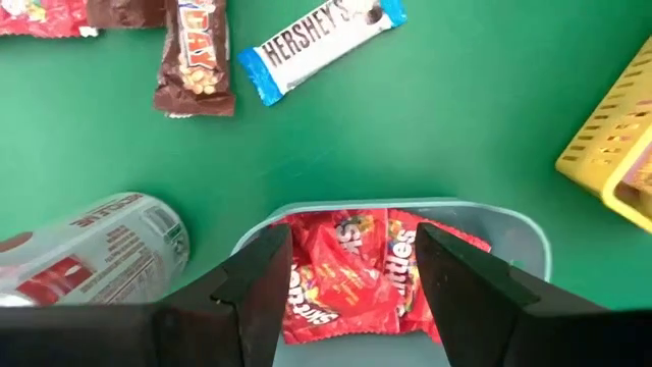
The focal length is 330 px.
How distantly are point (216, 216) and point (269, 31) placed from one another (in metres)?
0.12

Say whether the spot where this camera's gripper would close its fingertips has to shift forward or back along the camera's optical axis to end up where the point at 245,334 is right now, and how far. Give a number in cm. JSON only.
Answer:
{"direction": "back", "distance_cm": 4.8}

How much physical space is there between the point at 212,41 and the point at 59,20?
0.08 meters

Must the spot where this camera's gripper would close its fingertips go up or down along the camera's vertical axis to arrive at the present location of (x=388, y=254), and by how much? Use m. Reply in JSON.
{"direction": "down", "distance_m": 0.024}

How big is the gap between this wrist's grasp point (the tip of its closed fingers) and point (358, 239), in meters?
0.08

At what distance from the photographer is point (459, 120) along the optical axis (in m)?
0.20

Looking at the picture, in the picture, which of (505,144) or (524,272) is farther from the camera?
(505,144)

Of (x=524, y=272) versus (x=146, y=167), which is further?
(x=146, y=167)

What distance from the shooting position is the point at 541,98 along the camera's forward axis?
0.656 ft

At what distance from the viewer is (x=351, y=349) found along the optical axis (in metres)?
0.20

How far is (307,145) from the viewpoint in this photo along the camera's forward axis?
202 millimetres

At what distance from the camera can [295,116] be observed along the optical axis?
0.20 meters

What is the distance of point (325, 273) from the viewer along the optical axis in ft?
0.59

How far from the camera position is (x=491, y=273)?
0.228 ft

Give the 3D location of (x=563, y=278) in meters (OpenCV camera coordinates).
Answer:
(0.166, 0.067, 0.227)

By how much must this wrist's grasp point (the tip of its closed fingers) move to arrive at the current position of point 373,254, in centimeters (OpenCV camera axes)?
(1.8, 2.3, 8.1)

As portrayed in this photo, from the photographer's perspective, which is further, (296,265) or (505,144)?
(505,144)

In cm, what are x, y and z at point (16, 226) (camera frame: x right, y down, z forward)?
(-19.5, 2.8, 20.8)

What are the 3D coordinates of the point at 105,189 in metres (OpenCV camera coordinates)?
(-0.137, 0.004, 0.204)

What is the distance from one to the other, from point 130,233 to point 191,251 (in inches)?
2.40

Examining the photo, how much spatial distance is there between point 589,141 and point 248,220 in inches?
8.17

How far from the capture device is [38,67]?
18.8 cm

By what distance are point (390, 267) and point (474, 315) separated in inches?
4.90

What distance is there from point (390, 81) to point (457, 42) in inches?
1.75

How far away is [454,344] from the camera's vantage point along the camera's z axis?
0.285 ft
